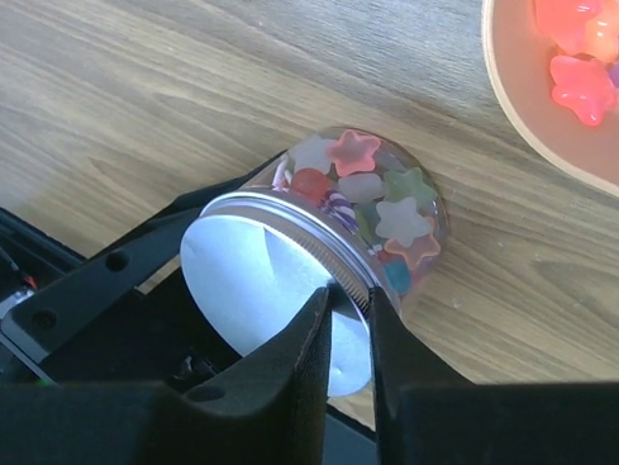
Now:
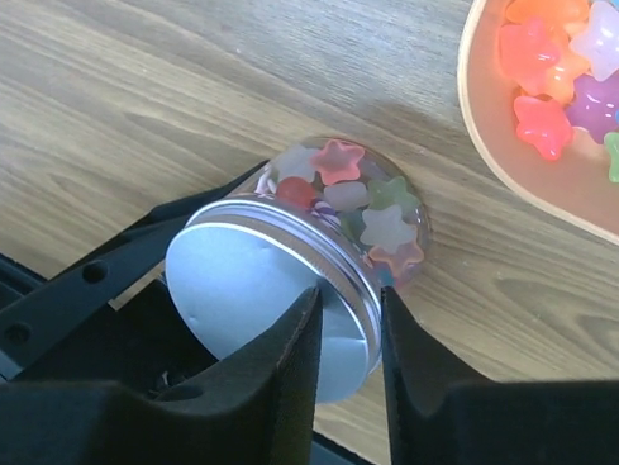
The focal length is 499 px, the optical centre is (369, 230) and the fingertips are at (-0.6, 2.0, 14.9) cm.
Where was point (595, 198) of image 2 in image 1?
out of view
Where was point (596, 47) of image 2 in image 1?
out of view
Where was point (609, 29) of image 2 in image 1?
out of view
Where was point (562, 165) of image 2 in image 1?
[604, 131]
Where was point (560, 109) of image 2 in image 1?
[602, 69]
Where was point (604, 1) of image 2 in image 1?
out of view
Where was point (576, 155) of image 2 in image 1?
out of view
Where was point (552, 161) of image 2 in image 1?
[593, 127]
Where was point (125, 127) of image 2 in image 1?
[155, 108]
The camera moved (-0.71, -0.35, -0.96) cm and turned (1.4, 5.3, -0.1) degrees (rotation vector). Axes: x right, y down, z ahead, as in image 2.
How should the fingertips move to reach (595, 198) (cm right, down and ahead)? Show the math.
In image 1: out of view, so can't triangulate
Depth by eye ≈ 14.0 cm
Right of the camera = (x - centre x) * depth / focal length = (595 - 369) * 14.0 / 499 = 6.3 cm
Down from the camera = (y - centre y) * depth / focal length = (198 - 230) * 14.0 / 499 = -0.9 cm
Offset = (right, down, depth) - fingertips = (6.3, -0.9, 14.0) - (-0.6, 2.0, 14.9) = (6.9, -2.9, -0.9) cm
Would closing now pinch that exact spot? no
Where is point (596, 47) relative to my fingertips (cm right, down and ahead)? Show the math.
In image 1: out of view, so can't triangulate
Depth by eye ≈ 13.7 cm
Right of the camera = (x - centre x) * depth / focal length = (596 - 369) * 13.7 / 499 = 6.2 cm
Down from the camera = (y - centre y) * depth / focal length = (47 - 230) * 13.7 / 499 = -5.0 cm
Offset = (right, down, depth) - fingertips = (6.2, -5.0, 13.7) - (-0.6, 2.0, 14.9) = (6.8, -7.0, -1.2) cm
Would closing now pinch that exact spot? no
